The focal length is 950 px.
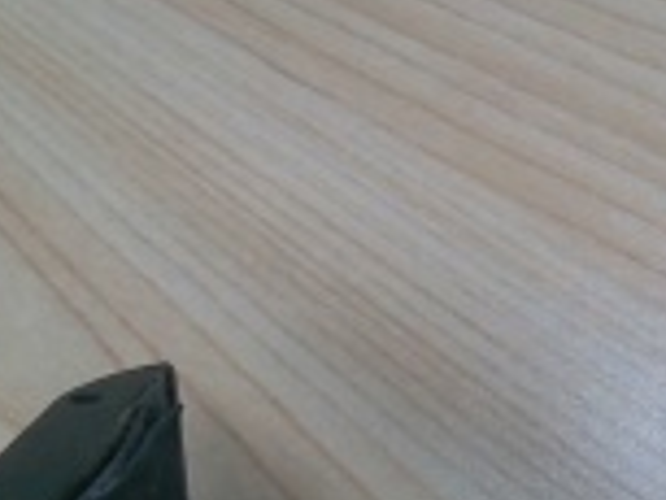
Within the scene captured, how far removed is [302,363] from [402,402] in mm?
14

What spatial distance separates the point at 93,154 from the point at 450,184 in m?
0.051

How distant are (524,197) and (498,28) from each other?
3.4 centimetres

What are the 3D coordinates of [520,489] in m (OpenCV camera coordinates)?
(0.022, 0.028, 0.107)

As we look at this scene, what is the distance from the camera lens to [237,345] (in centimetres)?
12.1

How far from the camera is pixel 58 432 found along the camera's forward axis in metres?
0.079

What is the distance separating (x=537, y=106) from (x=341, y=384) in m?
0.054

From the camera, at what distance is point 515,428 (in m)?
0.111

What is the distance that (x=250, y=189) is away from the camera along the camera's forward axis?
0.444 ft

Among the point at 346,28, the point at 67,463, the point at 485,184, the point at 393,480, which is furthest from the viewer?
the point at 346,28

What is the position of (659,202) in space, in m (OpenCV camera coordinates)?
(0.045, -0.007, 0.129)

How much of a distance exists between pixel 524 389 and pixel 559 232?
0.081ft

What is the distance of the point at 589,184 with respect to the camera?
13.2 cm

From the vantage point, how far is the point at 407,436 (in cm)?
11.2

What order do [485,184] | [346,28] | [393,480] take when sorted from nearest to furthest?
[393,480] → [485,184] → [346,28]

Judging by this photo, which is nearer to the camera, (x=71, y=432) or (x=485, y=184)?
(x=71, y=432)

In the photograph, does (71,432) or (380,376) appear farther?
(380,376)

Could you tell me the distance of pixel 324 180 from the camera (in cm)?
13.6

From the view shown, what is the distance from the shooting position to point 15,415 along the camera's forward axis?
11.8 cm

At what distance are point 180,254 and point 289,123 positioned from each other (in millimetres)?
27

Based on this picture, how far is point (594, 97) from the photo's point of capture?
0.141m

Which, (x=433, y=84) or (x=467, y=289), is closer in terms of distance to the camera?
(x=467, y=289)

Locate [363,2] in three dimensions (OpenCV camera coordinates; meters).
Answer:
(0.005, -0.039, 0.156)
